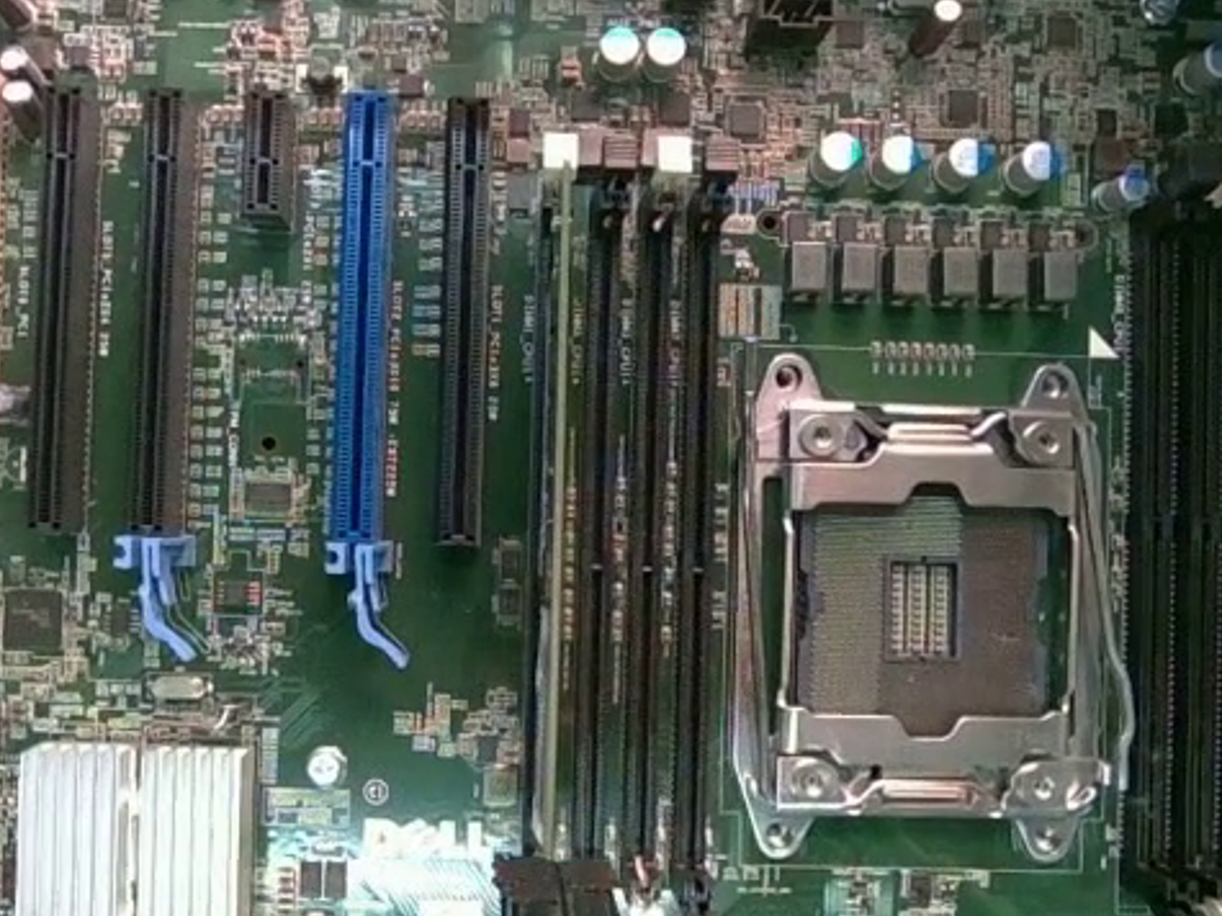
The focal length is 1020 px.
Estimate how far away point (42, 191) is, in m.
0.20
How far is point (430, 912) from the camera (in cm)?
20.8
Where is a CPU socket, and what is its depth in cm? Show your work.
Position in the image: (927, 649)
Endpoints: (929, 817), (937, 408)
Apparent size = √((937 − 929)² + (817 − 408)²) = 409 px
Real size ≈ 8.3 cm
Distance from the camera = focal length × real size / apparent size = 1020 × 8.3 / 409 = 20.7 cm
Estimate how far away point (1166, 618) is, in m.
0.21
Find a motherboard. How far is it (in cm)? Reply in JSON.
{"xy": [749, 593], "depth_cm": 20.8}
